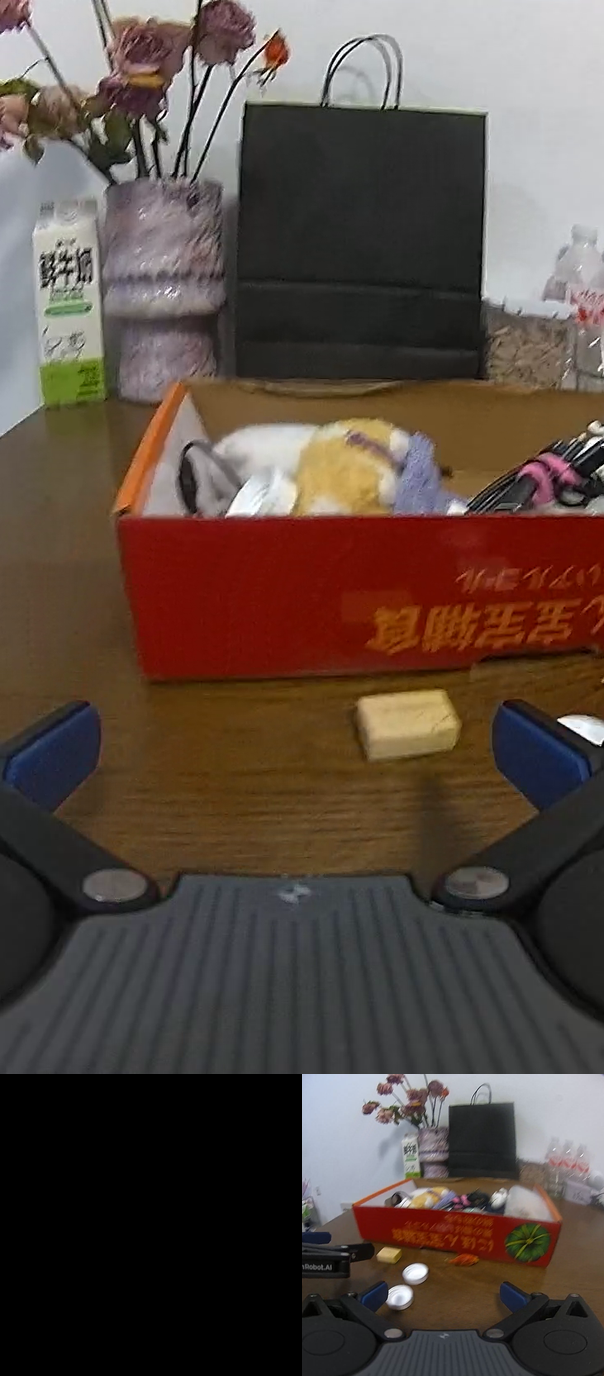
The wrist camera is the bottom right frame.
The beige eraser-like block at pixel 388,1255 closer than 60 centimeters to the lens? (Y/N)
Y
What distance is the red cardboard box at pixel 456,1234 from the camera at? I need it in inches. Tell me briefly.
The red cardboard box at pixel 456,1234 has a depth from the camera of 8.9 inches.
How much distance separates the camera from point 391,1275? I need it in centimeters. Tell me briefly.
Seen from the camera, point 391,1275 lies at a depth of 21.3 centimeters.
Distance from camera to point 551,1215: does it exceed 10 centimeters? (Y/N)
Y
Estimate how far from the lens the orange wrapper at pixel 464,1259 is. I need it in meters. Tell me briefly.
Looking through the camera, the orange wrapper at pixel 464,1259 is about 0.223 meters away.
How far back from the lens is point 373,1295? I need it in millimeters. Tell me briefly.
Point 373,1295 sits 99 millimeters from the camera.
